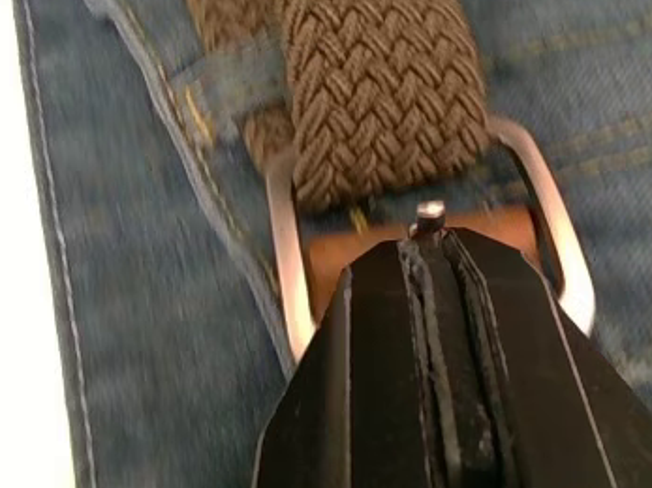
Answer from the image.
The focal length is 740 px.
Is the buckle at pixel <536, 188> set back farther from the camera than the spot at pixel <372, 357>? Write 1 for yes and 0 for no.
1
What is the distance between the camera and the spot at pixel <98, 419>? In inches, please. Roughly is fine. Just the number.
4
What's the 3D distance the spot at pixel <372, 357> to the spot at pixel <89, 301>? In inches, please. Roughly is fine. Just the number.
2
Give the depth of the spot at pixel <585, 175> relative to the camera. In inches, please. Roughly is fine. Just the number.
4
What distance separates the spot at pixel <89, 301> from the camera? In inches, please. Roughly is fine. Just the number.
4
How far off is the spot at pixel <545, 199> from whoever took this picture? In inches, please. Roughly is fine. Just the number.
4
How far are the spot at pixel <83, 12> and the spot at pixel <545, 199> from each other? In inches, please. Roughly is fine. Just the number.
4
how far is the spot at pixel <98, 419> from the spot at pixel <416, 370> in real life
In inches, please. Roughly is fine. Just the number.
2
